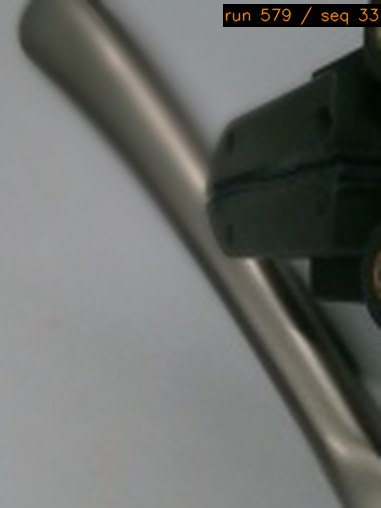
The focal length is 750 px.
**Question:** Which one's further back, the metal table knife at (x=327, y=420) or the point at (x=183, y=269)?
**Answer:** The point at (x=183, y=269)

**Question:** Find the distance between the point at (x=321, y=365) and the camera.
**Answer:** 11.2 centimetres

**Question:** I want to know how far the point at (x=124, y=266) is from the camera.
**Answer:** 13.7 centimetres

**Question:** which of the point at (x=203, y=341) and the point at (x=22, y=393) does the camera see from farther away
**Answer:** The point at (x=22, y=393)

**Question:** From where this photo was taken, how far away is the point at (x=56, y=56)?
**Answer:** 14.4 centimetres

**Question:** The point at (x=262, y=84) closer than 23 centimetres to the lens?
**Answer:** Yep

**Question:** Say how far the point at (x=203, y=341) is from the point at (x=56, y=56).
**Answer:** 6.2 centimetres

